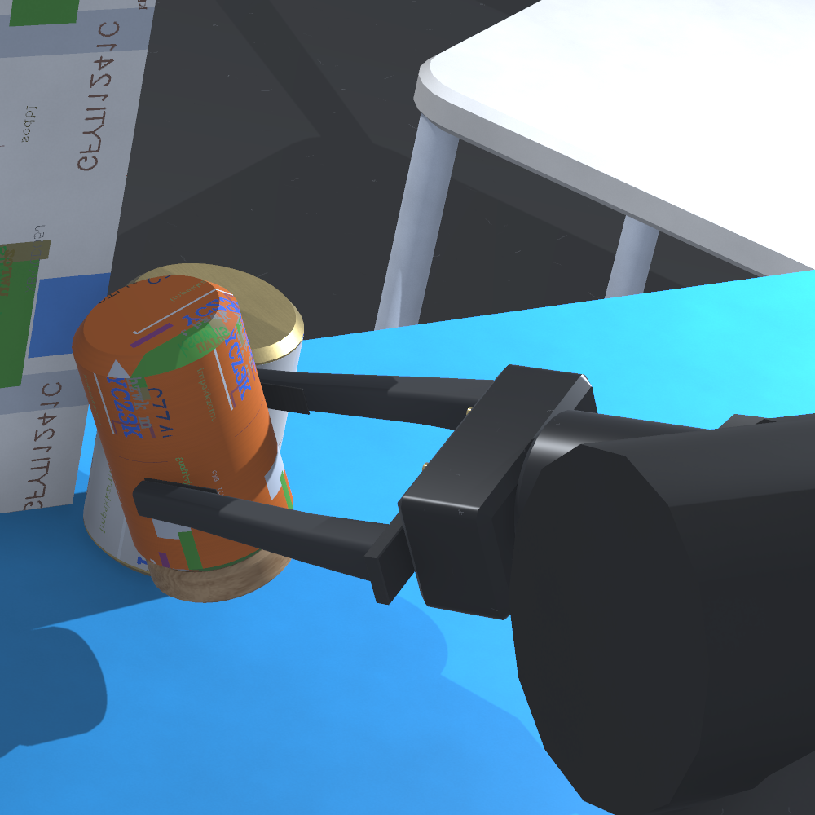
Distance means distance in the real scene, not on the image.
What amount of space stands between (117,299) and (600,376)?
36.3cm

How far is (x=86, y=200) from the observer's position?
127.6cm

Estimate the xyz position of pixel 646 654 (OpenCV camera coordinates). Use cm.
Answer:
(6.3, 6.5, 86.9)

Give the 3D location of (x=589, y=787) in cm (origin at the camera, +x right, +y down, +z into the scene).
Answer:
(5.0, 10.4, 90.1)

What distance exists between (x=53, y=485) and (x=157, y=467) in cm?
14.3

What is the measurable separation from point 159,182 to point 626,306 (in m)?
1.36

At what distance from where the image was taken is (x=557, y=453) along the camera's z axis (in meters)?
1.14

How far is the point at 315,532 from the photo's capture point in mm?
1167

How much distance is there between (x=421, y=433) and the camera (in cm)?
145.9

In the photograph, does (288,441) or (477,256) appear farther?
(477,256)

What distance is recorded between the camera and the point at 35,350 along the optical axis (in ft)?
4.28

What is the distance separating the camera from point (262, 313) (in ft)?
4.27

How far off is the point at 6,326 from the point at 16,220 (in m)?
0.05

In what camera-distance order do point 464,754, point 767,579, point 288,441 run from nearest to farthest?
point 767,579 < point 464,754 < point 288,441

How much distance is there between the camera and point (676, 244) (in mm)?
3001

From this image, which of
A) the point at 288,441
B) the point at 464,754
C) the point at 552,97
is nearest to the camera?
the point at 464,754

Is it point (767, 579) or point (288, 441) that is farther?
point (288, 441)

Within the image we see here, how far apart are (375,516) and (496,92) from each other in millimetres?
773

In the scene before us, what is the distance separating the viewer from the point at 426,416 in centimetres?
122.9

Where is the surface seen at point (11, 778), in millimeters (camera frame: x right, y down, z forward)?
(-144, 135, 1201)

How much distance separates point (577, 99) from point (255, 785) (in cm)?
98.8

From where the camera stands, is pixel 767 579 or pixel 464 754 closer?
pixel 767 579

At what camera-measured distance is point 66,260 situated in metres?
1.29
